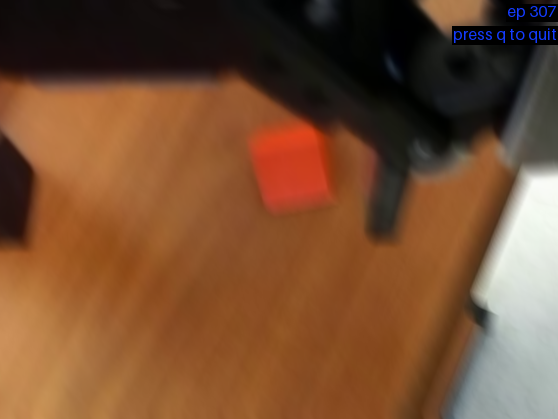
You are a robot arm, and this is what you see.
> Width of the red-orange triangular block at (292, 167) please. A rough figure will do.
Roughly 3 centimeters
